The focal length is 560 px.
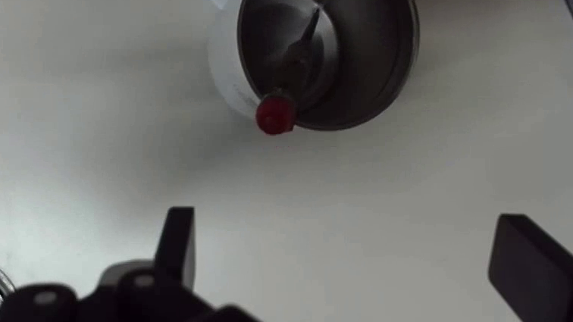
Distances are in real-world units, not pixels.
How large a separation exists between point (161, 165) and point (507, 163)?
0.232 metres

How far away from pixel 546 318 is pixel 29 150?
27.2 centimetres

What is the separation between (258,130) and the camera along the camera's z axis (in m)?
0.342

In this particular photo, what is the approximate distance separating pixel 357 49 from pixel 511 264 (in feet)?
0.600

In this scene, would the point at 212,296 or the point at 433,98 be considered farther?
the point at 433,98

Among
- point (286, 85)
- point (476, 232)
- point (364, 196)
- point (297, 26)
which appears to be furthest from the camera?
point (476, 232)

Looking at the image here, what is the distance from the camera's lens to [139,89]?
0.321 m

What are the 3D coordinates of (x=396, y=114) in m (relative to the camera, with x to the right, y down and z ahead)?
(0.070, -0.030, 0.365)

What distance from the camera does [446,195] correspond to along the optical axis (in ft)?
1.247

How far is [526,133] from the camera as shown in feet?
1.284

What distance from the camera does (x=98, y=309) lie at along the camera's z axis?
0.111 meters

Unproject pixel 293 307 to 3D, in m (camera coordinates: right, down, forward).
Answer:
(0.004, 0.094, 0.359)

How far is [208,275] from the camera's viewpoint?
1.123 feet

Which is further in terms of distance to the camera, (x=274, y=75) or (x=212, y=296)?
(x=212, y=296)

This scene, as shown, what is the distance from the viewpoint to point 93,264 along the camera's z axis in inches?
12.71

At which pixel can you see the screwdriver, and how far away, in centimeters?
[295,68], 24.6 centimeters

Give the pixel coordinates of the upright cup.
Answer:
(226, 65)

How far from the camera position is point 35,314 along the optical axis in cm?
9.9
